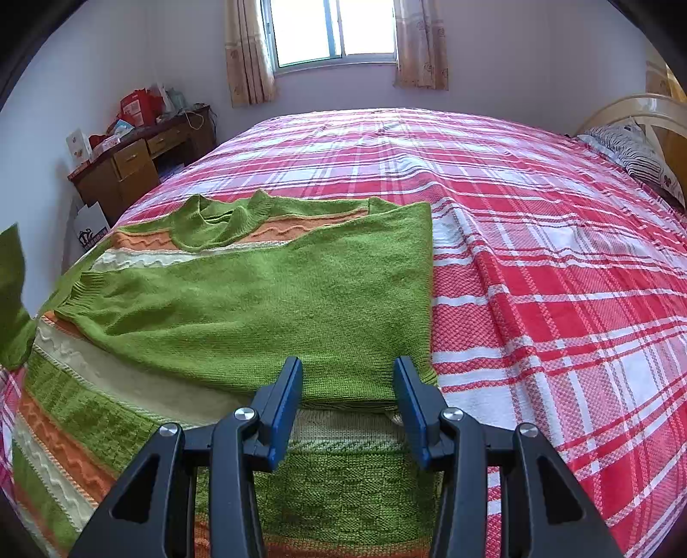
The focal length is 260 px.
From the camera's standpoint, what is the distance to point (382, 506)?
79 millimetres

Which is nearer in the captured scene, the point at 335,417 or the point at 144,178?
the point at 335,417

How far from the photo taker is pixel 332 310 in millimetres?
148

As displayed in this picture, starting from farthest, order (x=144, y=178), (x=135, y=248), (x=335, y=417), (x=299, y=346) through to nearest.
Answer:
(x=144, y=178)
(x=135, y=248)
(x=299, y=346)
(x=335, y=417)

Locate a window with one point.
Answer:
(330,29)

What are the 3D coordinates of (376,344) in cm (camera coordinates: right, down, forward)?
(1.5, 2.4, 12.9)

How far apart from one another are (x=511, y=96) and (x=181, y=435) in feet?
7.642

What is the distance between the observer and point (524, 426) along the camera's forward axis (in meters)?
0.064

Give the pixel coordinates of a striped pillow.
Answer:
(636, 158)

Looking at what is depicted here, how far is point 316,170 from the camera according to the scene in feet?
1.160

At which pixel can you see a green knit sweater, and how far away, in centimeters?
[240, 299], 16.3 centimeters

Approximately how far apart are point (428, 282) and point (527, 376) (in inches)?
3.19

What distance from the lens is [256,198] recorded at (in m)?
0.279

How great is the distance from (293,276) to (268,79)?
2.052 m

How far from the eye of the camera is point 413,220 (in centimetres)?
19.5

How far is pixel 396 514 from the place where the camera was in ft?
0.249

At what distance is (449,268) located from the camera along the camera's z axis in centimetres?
18.4

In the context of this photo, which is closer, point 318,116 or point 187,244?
point 187,244

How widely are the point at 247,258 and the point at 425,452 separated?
0.180 metres

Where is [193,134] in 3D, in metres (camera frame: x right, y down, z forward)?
(-1.167, -1.236, 1.489)
